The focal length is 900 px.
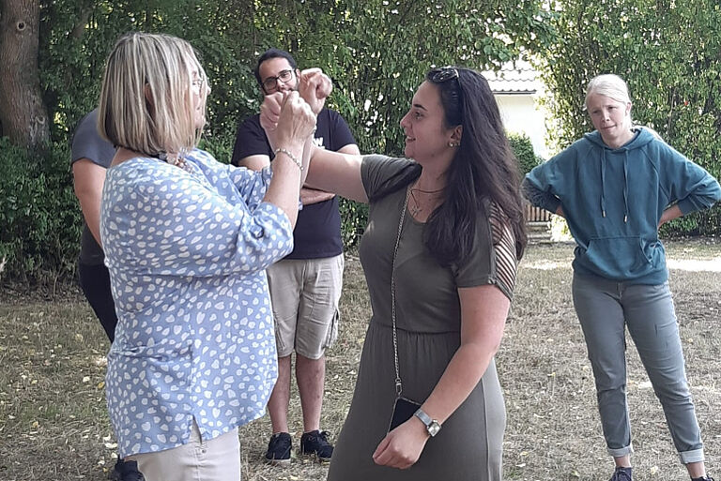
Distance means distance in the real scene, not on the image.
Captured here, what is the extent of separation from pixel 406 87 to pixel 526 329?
13.9ft

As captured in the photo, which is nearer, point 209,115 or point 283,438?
point 283,438

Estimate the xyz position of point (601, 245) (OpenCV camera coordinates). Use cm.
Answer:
(115, 2, 433)

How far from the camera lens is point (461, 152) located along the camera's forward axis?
99.1 inches

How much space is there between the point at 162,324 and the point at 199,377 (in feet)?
0.53

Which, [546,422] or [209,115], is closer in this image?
[546,422]

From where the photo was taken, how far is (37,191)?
359 inches

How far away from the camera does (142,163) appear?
2158 mm

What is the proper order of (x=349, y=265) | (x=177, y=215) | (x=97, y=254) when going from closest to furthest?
(x=177, y=215)
(x=97, y=254)
(x=349, y=265)

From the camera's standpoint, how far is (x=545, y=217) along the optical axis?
16188mm

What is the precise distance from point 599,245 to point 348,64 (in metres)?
6.80

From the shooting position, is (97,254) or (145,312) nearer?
(145,312)

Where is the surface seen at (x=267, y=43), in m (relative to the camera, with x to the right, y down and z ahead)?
(-1.01, -2.14, 9.83)

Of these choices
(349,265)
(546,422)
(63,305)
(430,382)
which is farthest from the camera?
(349,265)

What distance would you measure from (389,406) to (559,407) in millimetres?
3539

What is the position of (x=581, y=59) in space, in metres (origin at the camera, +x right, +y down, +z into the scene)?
(3.53, -2.89, 14.43)

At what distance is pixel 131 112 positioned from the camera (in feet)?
7.25

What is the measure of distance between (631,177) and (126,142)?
2.79 metres

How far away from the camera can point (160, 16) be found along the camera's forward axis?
891 centimetres

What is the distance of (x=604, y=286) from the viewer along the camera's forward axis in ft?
14.2

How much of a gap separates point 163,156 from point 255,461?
2.93 meters

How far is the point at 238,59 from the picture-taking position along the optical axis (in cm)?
989

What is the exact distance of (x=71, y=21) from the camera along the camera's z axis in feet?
30.9
